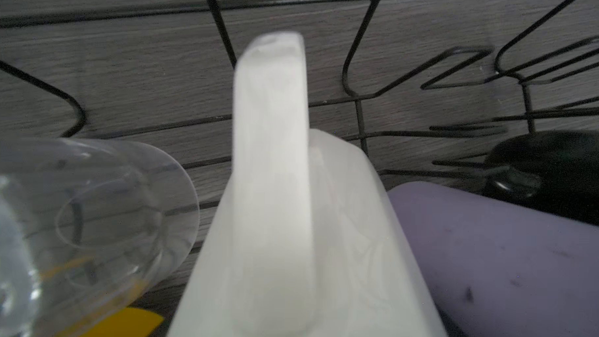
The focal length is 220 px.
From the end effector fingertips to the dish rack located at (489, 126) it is 21.6 cm.
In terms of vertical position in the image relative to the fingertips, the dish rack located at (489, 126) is further up.
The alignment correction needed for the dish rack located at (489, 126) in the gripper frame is 16.8 cm right and 3.4 cm up.
